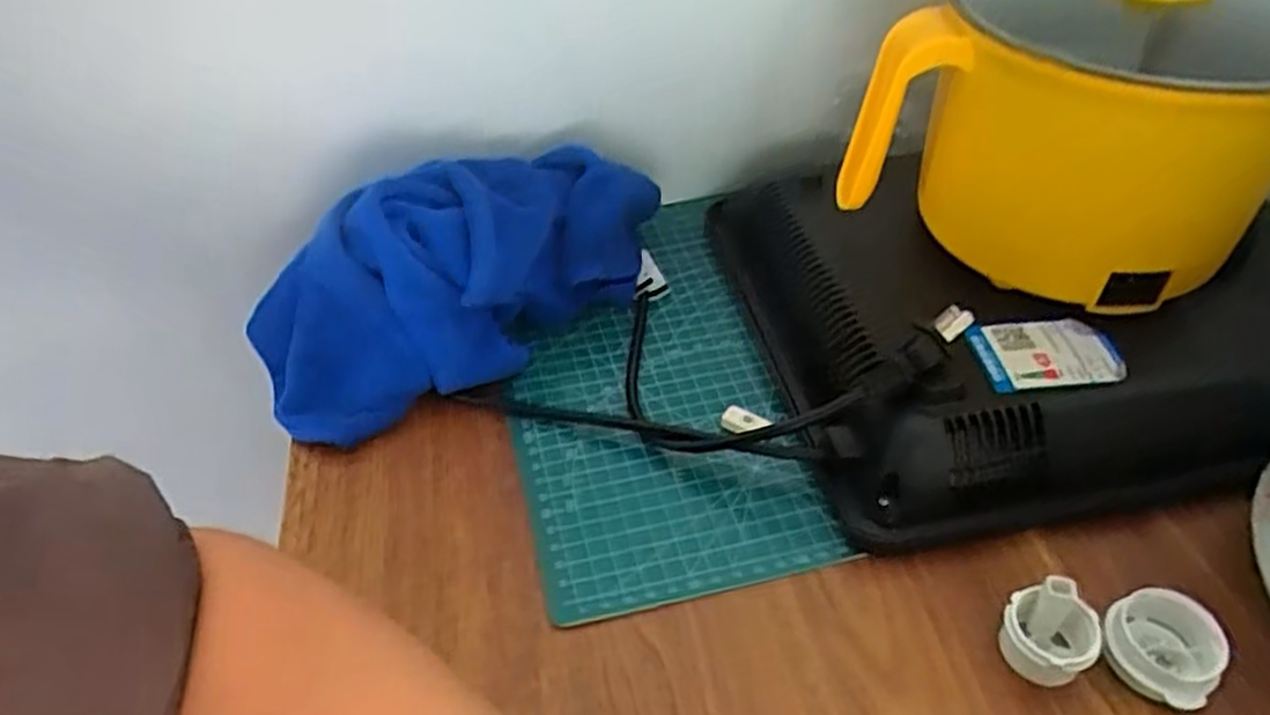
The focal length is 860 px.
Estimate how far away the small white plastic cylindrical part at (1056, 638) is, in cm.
34.5
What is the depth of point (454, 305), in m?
0.42
